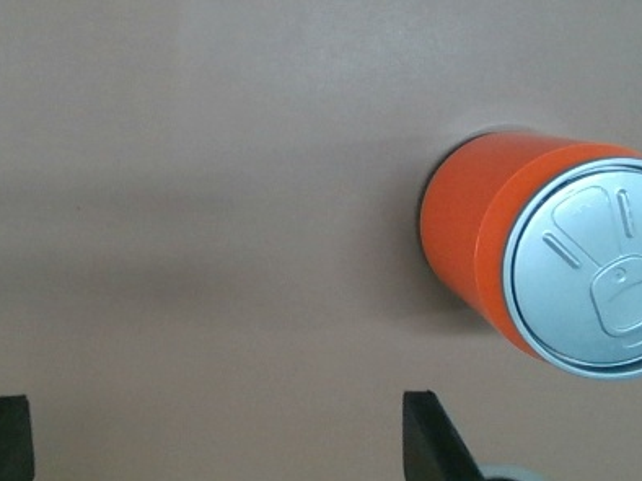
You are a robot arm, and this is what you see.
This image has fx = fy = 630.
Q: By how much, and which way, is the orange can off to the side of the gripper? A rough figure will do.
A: Just about 245 millimetres right.
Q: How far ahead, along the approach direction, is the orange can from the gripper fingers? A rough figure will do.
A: Looks like 280 millimetres.
